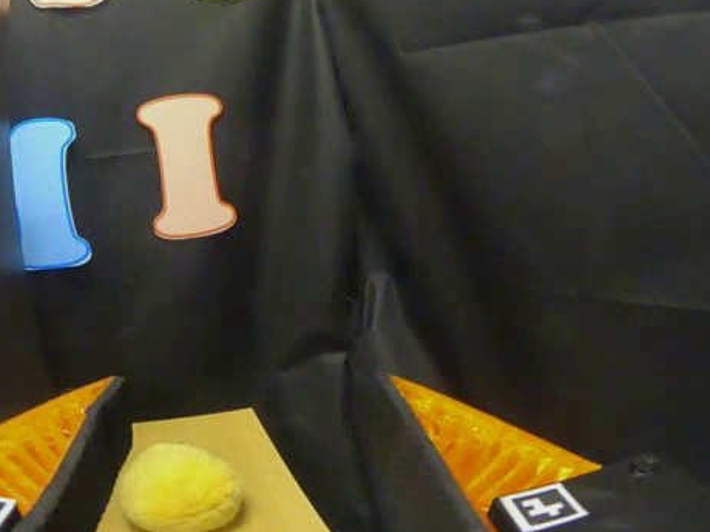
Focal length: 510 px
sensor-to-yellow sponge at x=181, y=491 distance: 19.7 inches
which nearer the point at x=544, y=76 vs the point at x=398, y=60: The point at x=544, y=76
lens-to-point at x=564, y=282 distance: 24.0 inches
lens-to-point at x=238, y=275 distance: 37.3 inches
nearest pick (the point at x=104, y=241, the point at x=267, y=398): The point at x=104, y=241
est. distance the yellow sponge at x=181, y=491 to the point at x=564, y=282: 21.4 inches
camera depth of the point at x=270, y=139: 36.5 inches
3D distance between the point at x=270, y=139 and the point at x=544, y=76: 21.9 inches
